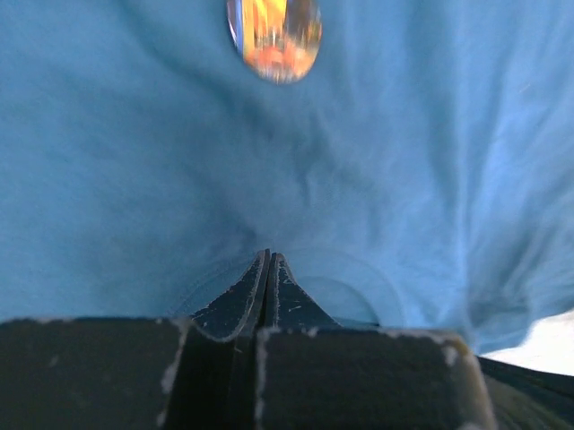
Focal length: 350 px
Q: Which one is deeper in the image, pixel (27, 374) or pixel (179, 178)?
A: pixel (179, 178)
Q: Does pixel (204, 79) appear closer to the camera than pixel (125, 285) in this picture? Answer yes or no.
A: yes
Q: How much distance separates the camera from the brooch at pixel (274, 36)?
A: about 5.4 in
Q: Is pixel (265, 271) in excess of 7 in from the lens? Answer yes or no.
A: no
